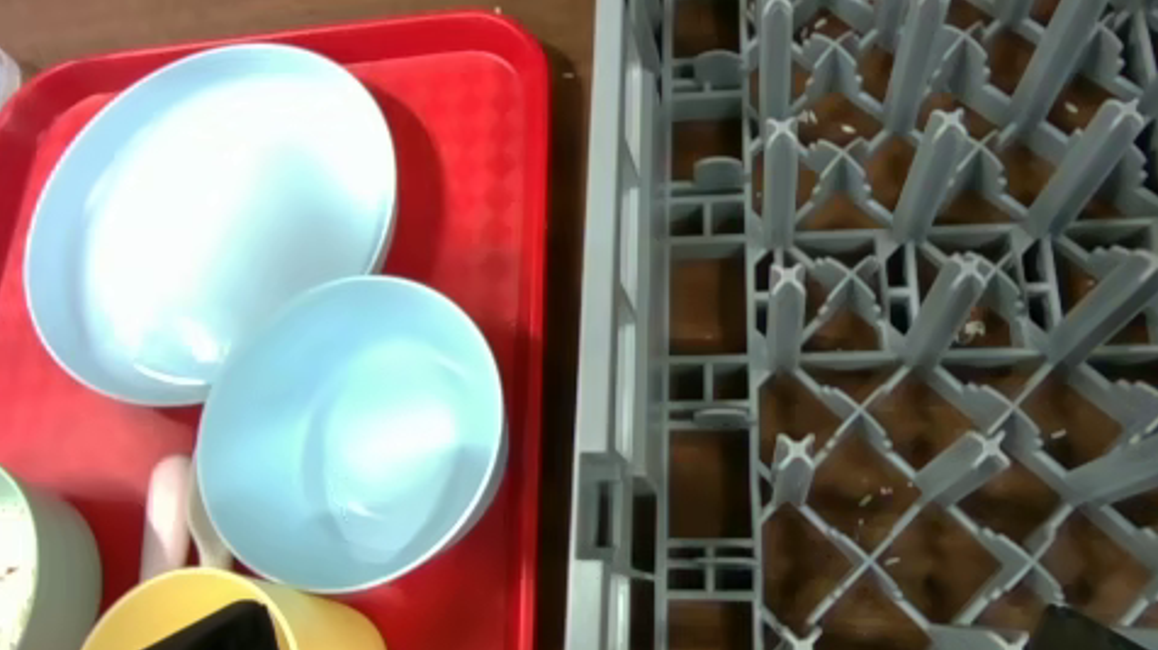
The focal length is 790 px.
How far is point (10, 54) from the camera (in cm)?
43.9
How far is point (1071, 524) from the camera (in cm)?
28.7
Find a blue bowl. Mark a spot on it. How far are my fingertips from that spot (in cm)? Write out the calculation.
Where the fingertips would meet: pixel (650, 643), depth ~ 9.5 cm
Blue bowl: pixel (353, 441), depth ~ 33.1 cm
Forward = object depth - fingertip depth = 33.1 - 9.5 = 23.6 cm
Right of the fingertips ~ -12.5 cm
Down from the fingertips ~ 0.2 cm
Total distance = sqrt(forward**2 + right**2 + down**2) = sqrt(23.6**2 + (-12.5)**2 + 0.2**2) = 26.7 cm
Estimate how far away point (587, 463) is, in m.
0.221
